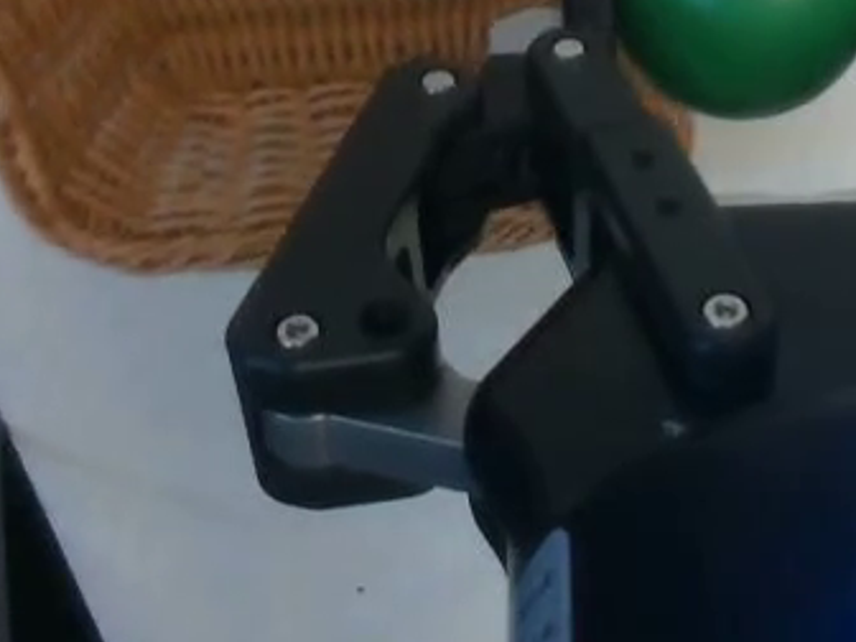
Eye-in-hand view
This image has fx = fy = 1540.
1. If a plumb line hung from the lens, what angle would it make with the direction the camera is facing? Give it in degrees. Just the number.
44
